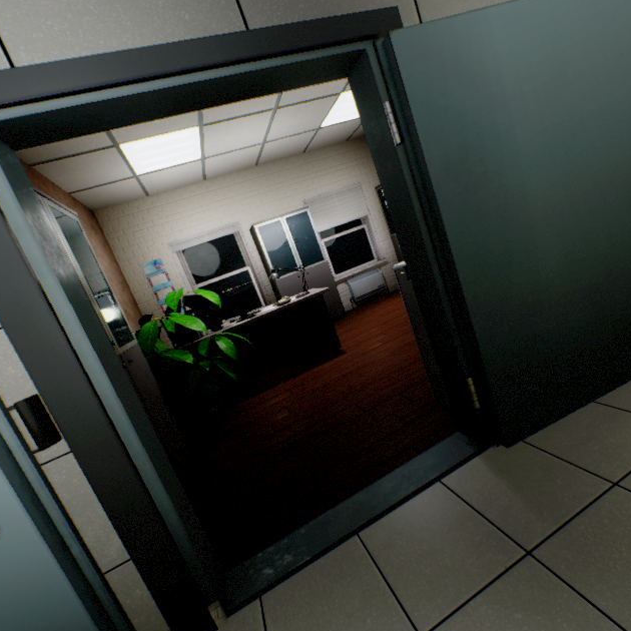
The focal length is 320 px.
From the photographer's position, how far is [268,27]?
1.26 meters

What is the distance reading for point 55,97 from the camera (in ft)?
3.54

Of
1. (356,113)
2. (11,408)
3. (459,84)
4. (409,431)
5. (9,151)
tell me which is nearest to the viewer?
(11,408)

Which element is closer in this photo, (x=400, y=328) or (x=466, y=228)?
(x=466, y=228)

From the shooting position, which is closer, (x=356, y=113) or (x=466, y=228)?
(x=466, y=228)

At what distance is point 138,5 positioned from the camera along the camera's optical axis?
45.1 inches

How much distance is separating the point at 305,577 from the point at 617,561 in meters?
1.16

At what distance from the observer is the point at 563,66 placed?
60.8 inches

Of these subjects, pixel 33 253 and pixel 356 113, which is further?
pixel 356 113

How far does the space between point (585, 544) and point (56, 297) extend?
208 cm

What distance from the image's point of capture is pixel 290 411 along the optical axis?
3.11m

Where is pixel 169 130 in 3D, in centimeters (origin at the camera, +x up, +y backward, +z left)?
(220, -382, 173)

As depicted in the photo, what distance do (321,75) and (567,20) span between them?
1.20 metres

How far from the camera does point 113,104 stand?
1168 millimetres

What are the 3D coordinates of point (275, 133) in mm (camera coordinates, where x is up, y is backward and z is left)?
(2832, -5011, 615)

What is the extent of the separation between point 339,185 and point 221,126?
3.03 meters

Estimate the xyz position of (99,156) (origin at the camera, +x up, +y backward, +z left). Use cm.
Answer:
(189, -381, 257)

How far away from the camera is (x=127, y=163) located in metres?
4.25

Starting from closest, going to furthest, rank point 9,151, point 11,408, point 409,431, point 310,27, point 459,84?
point 11,408 → point 9,151 → point 310,27 → point 459,84 → point 409,431

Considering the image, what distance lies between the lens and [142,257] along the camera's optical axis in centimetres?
564

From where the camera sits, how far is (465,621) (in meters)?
1.07

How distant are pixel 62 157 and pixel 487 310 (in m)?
4.53

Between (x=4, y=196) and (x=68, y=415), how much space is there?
0.76 metres
